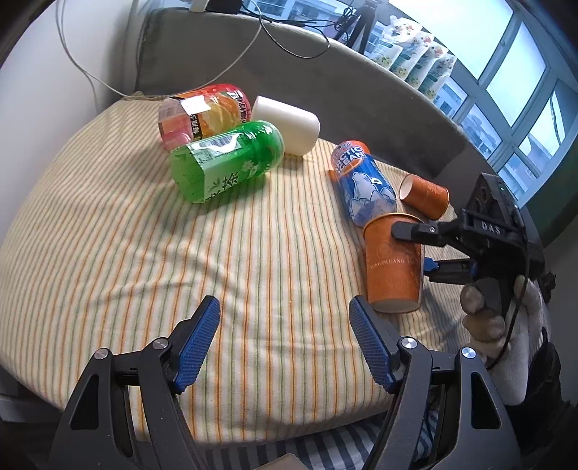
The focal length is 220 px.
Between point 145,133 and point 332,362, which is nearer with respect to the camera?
point 332,362

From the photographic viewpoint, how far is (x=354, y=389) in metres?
0.148

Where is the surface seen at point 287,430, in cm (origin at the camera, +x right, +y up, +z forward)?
(0.2, -14.2, 12.1)

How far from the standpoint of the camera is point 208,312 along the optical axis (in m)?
0.100

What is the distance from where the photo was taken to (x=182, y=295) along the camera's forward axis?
151mm

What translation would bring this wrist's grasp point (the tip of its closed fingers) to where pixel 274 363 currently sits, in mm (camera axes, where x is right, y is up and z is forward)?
(-7, -55, 14)

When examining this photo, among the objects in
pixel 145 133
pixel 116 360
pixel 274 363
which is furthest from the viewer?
pixel 145 133

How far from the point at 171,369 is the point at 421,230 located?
0.651 ft

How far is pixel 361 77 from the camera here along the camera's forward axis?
34.0 centimetres

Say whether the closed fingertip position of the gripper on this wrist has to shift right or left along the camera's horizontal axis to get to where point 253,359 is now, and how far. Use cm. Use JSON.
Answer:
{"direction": "left", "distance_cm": 2.3}

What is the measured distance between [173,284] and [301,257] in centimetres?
11.7

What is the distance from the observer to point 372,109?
1.300 ft

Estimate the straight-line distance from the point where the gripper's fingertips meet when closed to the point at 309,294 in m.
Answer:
0.065

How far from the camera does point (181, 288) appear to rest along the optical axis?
0.502 feet

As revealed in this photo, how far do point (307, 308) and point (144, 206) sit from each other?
178 mm

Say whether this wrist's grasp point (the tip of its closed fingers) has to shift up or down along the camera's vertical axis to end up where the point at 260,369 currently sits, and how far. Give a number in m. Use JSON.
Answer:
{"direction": "down", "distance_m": 0.057}

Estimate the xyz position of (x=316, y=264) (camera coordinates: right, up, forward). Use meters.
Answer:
(0.031, -0.023, 0.214)

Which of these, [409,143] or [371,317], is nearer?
[371,317]

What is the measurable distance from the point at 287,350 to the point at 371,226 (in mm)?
143

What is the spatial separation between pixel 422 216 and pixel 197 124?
398 mm

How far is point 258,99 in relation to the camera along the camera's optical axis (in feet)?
0.832

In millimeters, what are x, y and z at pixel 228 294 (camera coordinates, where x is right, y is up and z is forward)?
(-44, -42, 164)

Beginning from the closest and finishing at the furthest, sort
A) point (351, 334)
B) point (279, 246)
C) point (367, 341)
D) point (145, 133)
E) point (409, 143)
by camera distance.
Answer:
point (367, 341)
point (351, 334)
point (279, 246)
point (145, 133)
point (409, 143)

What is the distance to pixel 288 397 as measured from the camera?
5.20 inches

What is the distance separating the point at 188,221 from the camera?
18.9 centimetres

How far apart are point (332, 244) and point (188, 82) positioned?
409 millimetres
